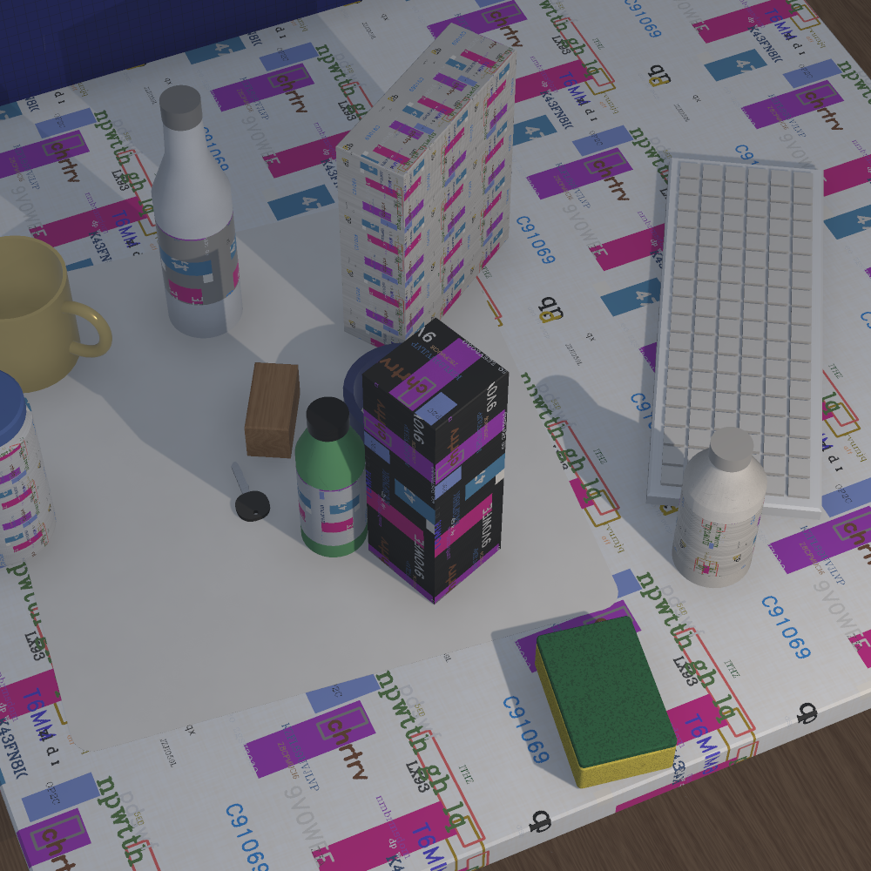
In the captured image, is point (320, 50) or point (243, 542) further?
point (320, 50)

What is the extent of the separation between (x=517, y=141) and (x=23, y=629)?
619 mm

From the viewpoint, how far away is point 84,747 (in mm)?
1501

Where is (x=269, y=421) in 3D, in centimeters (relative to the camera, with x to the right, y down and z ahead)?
(-12.5, -1.1, 163.1)

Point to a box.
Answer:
[435,458]

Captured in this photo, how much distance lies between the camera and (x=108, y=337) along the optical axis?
1665mm

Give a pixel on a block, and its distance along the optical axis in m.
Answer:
[272, 410], 1.637 m

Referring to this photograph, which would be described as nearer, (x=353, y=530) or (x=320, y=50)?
(x=353, y=530)

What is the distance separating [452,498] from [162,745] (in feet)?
0.868

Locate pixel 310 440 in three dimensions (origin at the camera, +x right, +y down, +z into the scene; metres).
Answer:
(-0.087, 0.003, 1.514)

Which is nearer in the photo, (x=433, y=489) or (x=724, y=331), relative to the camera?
(x=433, y=489)

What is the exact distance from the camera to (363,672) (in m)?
1.539

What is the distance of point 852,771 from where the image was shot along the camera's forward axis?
2.496 metres

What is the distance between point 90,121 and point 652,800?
41.76 inches

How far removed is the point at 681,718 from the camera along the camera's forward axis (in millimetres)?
1517

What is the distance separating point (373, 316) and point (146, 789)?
42.5cm

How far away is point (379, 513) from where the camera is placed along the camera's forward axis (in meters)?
1.550

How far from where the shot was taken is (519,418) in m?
1.680

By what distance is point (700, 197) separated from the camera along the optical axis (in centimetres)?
180.7
